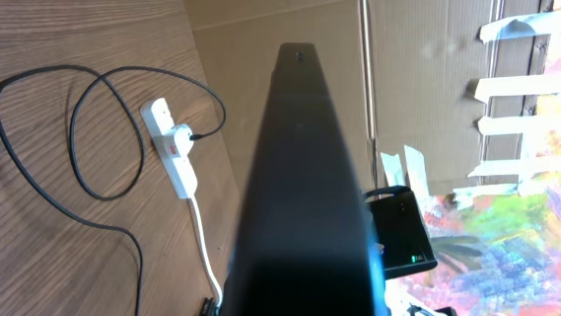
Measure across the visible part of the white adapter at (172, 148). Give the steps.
True span ≈ 6.3 cm
Opposite edges: (160, 154), (191, 140)
Span in the image = √((191 - 160)² + (154 - 140)²) = 34 px
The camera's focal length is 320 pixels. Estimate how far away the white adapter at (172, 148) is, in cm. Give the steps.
Depth = focal length × true span / span in the image = 320 × 6.3 / 34 = 59.3 cm
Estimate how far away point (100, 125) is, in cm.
45.6
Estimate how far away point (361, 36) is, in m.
0.813
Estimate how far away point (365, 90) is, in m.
0.874
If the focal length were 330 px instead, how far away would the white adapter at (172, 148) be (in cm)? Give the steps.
Depth = focal length × true span / span in the image = 330 × 6.3 / 34 = 61.1 cm
